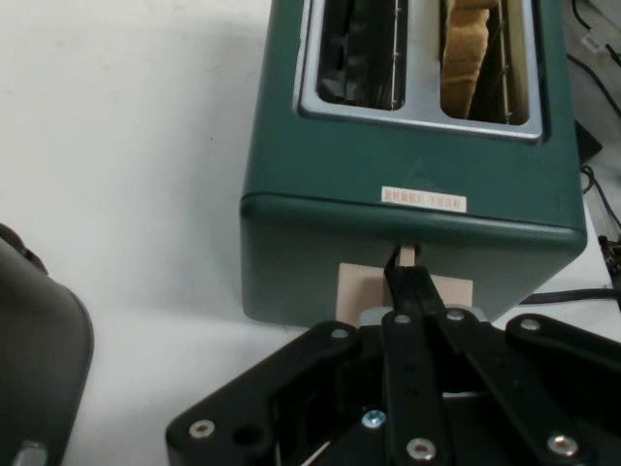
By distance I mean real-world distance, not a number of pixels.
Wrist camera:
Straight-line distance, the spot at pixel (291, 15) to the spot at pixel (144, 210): 19 centimetres.
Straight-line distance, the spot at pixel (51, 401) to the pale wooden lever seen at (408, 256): 20 centimetres.
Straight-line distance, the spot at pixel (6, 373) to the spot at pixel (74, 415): 9 centimetres.
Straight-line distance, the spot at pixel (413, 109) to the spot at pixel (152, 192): 22 centimetres.
